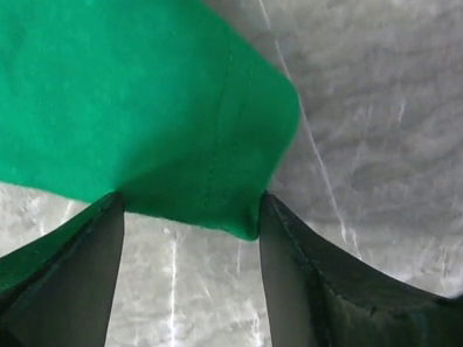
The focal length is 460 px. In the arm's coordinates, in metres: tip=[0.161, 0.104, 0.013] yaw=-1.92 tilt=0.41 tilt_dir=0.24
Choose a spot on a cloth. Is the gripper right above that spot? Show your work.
Cloth: pixel (11, 42)
Spot straight below the gripper: (189, 205)
Offset right in the picture ≈ -0.049 m
Offset up in the picture ≈ 0.052 m
Picture right, in the arm's axes = (cos(yaw), sin(yaw)) = (cos(-1.92), sin(-1.92)) = (-0.342, -0.940)
Picture up, in the arm's axes = (-sin(yaw), cos(yaw)) = (0.940, -0.342)
Move = offset right × picture right + offset up × picture up = -0.049 × (-0.342, -0.940) + 0.052 × (0.940, -0.342) = (0.066, 0.028) m
New position = tip + move = (0.161, 0.104) + (0.066, 0.028) = (0.227, 0.132) m
Distance to move = √(0.066² + 0.028²) = 0.072 m
Lined up (within 0.02 m)? 0.072 ≥ 0.02, so no
